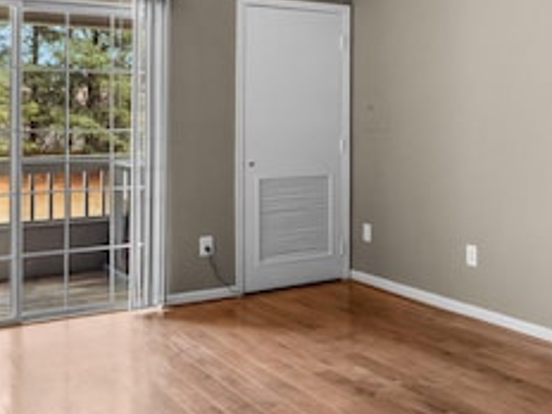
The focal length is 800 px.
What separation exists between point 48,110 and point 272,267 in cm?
185

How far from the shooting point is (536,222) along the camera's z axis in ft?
14.5

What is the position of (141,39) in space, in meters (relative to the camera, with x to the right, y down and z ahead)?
(-0.85, -1.09, 5.28)

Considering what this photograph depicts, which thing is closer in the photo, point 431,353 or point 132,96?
point 431,353

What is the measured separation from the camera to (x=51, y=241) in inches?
213

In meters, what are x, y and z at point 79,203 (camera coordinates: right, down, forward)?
(-1.21, -0.04, 5.39)

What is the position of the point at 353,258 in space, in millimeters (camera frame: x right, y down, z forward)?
(607, 382, 6153)

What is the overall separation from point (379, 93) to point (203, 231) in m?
1.57

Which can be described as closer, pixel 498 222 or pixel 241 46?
pixel 498 222

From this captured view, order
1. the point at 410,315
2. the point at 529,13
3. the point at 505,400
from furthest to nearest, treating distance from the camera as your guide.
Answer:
the point at 410,315, the point at 529,13, the point at 505,400

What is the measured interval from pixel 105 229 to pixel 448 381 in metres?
2.62

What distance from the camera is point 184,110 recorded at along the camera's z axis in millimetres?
5465

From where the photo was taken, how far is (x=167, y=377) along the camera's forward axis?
4171 millimetres

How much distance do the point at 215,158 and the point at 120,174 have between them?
623 mm

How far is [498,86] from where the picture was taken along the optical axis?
15.1ft

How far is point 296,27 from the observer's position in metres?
5.76

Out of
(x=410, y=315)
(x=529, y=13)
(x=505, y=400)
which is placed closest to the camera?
(x=505, y=400)

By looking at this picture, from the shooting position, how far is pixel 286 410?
3652mm

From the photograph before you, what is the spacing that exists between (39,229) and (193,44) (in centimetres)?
152

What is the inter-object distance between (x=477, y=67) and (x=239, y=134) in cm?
176

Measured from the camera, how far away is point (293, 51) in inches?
227

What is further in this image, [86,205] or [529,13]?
[86,205]

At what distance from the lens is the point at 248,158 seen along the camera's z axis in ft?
18.8
